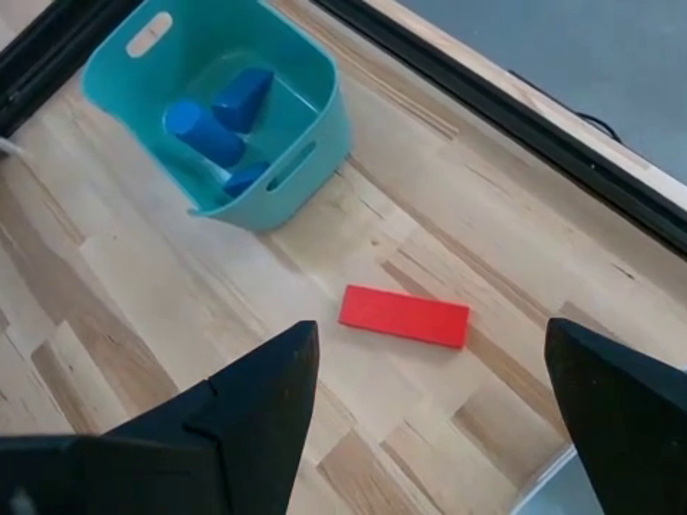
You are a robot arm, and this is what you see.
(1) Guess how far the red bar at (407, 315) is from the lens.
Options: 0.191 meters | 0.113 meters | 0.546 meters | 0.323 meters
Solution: 0.323 meters
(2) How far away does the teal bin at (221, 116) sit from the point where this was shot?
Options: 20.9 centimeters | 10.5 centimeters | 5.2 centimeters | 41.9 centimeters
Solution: 41.9 centimeters
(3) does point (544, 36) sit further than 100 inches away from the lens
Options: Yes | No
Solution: No
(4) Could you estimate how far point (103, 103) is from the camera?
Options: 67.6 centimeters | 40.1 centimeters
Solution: 40.1 centimeters
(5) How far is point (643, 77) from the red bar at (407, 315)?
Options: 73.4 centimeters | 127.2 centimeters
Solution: 127.2 centimeters
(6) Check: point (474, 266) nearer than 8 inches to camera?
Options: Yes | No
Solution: No
